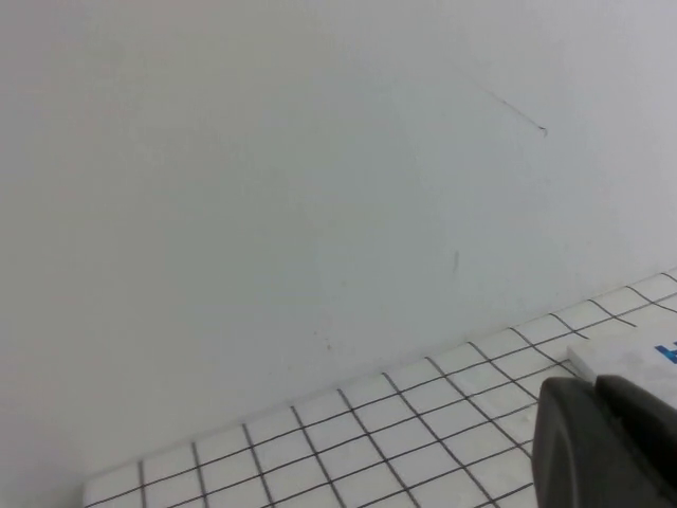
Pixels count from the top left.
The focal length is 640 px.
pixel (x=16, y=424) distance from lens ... 20.7 inches
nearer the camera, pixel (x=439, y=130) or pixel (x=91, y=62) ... Pixel (x=91, y=62)
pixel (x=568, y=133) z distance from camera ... 23.9 inches
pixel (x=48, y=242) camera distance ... 18.9 inches
